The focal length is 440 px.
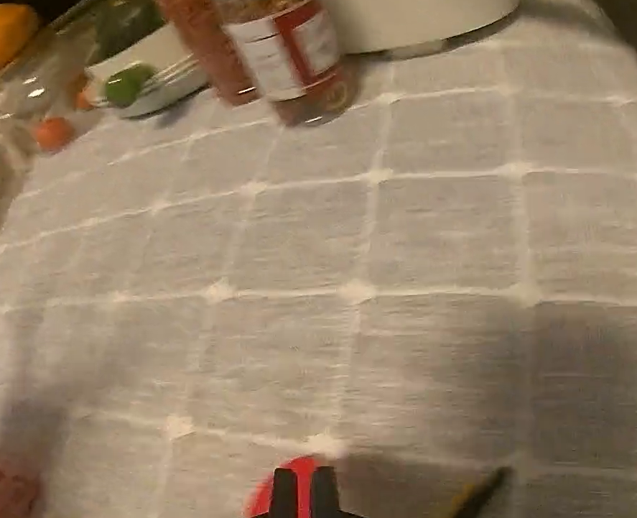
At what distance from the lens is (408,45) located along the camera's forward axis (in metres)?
0.281

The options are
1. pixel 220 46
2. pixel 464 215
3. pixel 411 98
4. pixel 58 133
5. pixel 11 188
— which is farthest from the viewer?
pixel 11 188

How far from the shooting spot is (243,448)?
164 millimetres

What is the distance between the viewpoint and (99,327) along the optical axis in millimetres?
237

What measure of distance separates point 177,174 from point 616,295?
0.272 metres

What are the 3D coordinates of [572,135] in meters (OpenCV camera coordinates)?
(0.133, -0.074, 0.204)

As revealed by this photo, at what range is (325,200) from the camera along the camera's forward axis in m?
0.231

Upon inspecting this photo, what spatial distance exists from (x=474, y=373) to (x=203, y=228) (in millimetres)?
170

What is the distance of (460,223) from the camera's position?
0.195 metres

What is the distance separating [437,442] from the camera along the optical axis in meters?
0.141

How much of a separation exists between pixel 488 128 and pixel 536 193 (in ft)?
0.176

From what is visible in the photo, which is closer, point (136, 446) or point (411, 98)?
point (136, 446)

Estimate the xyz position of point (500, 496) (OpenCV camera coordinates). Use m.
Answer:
(0.062, 0.075, 0.122)

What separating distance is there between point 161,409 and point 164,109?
288 mm

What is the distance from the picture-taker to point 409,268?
189 mm

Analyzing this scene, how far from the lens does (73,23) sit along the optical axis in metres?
0.426

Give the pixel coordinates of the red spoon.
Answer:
(263,496)

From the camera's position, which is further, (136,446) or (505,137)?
(505,137)
